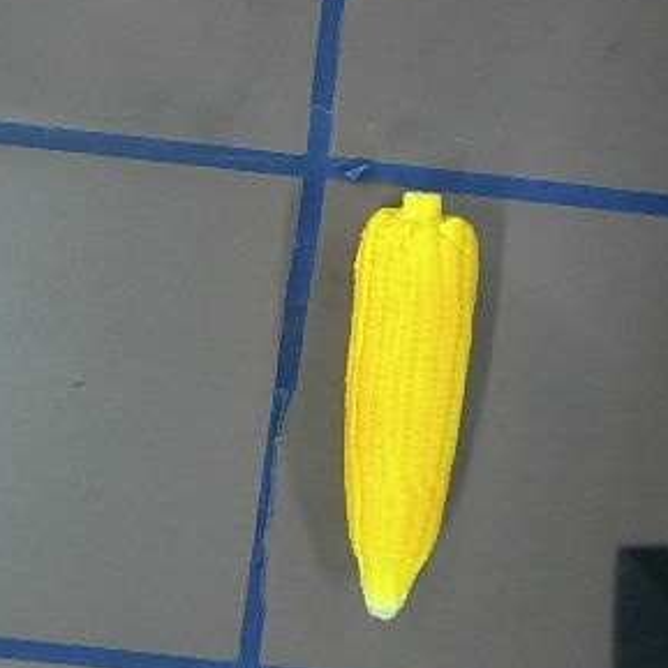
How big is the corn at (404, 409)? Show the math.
True size ≈ 18.6 cm
Endpoints: (386, 619), (424, 195)
Size in the image = √((424 - 386)² + (619 - 195)²) = 426 px
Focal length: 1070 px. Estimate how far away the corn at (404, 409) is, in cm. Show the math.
Distance = focal length · true size / size in the image = 1070 · 18.6 / 426 = 46.7 cm
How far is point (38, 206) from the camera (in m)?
0.469
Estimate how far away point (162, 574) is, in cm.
49.0
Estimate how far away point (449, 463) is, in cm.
45.0
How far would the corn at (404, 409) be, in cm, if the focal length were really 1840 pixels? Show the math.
Distance = focal length · true size / size in the image = 1840 · 18.6 / 426 = 80.3 cm
